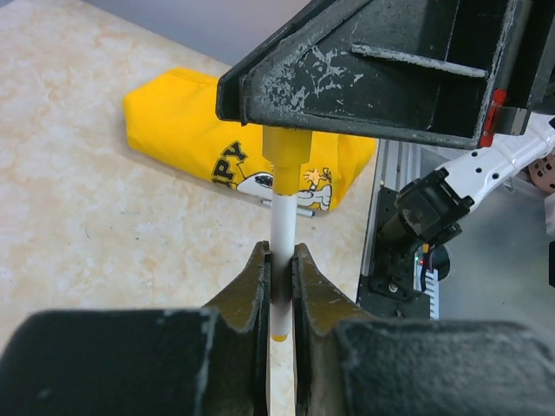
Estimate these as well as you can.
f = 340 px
> Check whether the distance from the camera to the point at (290, 118) is below 4 centimeters.
(A) Yes
(B) No
B
> Depth-wise, how much farther is the point at (26, 156) than the point at (372, 355)?
(A) 23.8 centimeters
(B) 69.8 centimeters
(C) 40.7 centimeters
C
> How far away from the viewer does the point at (175, 42) sit?
(A) 114.2 centimeters
(B) 65.8 centimeters
B
> What's the distance from my viewpoint to the point at (364, 35)?
(A) 2.6 centimeters
(B) 9.6 centimeters
(C) 5.0 centimeters
(D) 18.5 centimeters
B
> Depth to the point at (111, 83), please.
(A) 117.7 centimeters
(B) 25.7 centimeters
(C) 12.0 centimeters
(D) 55.0 centimeters
D
> How far into the scene is the point at (120, 125), counting from the camera?
(A) 30.4 centimeters
(B) 51.3 centimeters
(C) 18.0 centimeters
(D) 86.5 centimeters
B
> How far off is the point at (364, 35) from the point at (111, 83)?
(A) 56.7 centimeters
(B) 30.7 centimeters
A
